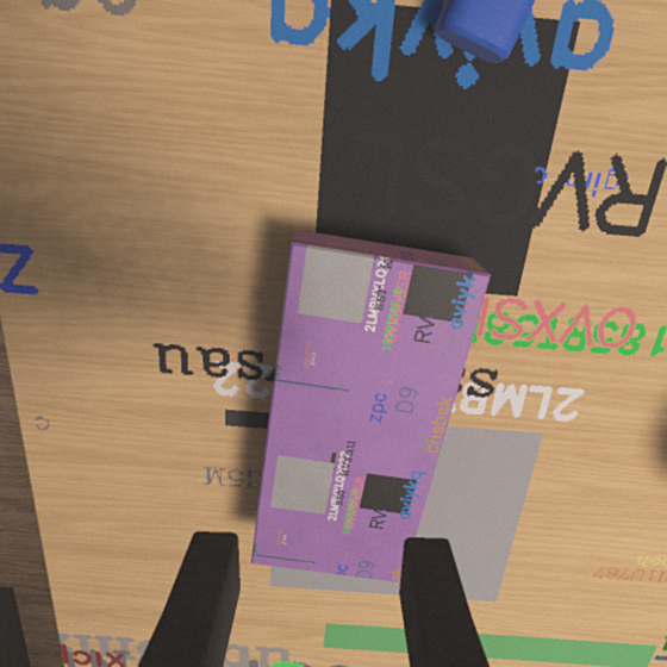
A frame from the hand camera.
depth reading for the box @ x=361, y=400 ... 18 cm.
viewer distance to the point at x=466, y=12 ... 14 cm.
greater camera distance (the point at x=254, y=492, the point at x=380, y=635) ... The point at x=380, y=635.
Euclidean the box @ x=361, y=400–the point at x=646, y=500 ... 15 cm.
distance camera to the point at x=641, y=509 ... 22 cm.
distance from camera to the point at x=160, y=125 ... 17 cm.
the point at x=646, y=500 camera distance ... 22 cm.
